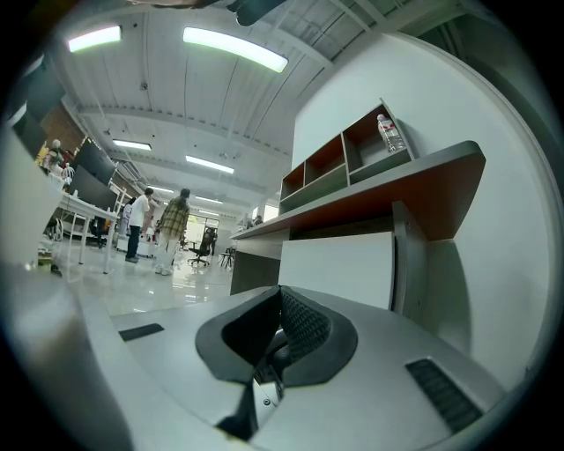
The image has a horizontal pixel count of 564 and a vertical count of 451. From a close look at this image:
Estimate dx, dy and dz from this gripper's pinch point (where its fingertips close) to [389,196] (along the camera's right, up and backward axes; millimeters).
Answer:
(113, 77, -3)

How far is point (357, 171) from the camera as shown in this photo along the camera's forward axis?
1.558 feet

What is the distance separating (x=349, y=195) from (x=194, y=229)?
5.253 m

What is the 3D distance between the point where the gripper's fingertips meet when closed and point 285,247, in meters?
0.159

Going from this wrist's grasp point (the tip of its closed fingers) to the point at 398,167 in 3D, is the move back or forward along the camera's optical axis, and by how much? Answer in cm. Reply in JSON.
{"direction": "back", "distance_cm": 2.4}

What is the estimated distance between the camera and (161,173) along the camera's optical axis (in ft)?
12.053

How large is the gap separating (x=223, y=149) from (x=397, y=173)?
3.651 meters

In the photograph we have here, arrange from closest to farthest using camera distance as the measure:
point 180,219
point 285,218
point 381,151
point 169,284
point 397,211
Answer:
1. point 397,211
2. point 285,218
3. point 381,151
4. point 169,284
5. point 180,219

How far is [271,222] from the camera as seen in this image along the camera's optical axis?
0.927ft

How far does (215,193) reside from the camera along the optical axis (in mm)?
4630

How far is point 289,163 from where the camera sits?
10.020 ft

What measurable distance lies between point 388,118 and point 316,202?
1.891 feet

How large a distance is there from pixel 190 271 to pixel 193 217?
249.1 cm

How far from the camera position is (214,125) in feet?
7.272

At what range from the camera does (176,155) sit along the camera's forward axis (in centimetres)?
305.0

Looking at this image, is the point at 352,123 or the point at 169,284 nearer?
the point at 352,123

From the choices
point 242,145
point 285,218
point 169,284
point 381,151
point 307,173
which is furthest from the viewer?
point 242,145

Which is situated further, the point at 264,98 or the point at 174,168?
the point at 174,168

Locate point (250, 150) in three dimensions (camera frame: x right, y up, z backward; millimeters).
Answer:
(-676, 1557, -2668)

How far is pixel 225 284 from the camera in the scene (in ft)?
7.230

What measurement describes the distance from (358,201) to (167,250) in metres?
2.796

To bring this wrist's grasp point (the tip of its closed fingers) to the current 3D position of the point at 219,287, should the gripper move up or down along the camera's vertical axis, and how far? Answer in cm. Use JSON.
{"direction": "down", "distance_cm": 103.6}

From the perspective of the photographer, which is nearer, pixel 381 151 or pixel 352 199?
pixel 352 199

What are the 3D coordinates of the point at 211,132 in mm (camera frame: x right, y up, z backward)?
(-1402, 1769, -2180)

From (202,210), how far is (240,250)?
461.4 cm

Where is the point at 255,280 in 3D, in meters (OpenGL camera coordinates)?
(-0.178, -0.394, -0.840)

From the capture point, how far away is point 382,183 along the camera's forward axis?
96 mm
